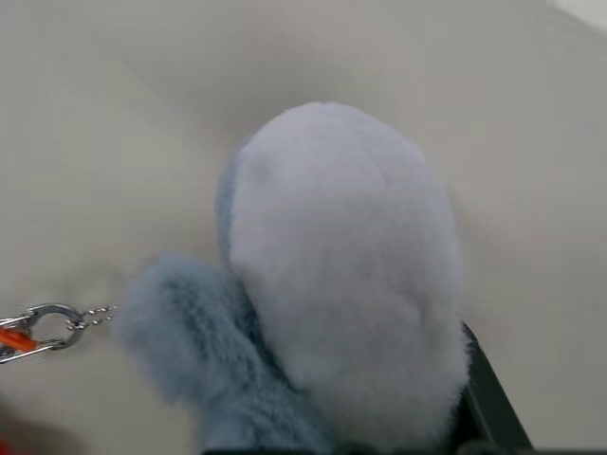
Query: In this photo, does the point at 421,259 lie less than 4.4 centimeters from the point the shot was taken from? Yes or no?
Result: No.
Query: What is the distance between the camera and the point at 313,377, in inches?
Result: 2.4 inches.
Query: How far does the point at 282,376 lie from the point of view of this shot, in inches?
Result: 2.4 inches.
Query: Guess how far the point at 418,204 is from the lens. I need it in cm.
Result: 6.8 centimeters.
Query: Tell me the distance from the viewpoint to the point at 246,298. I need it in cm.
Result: 6.5 centimeters.
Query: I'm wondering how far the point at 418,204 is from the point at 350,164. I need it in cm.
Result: 1.4 centimeters.
